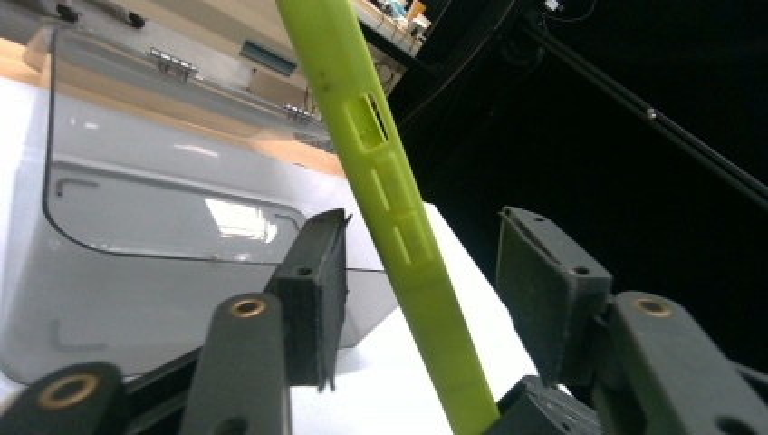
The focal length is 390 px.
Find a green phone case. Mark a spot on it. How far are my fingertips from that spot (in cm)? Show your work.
Where the fingertips would meet: pixel (418, 243), depth ≈ 11.4 cm
Green phone case: pixel (321, 20), depth ≈ 8.9 cm
Forward = object depth − fingertip depth = 8.9 − 11.4 = -2.5 cm
Right of the fingertips ≈ -2.4 cm
Down from the fingertips ≈ -5.2 cm
Straight-line distance = √(forward² + right² + down²) = √((-2.5)² + (-2.4)² + (-5.2)²) = 6.2 cm
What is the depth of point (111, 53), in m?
0.238
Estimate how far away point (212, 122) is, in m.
0.306
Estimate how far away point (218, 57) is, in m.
2.127
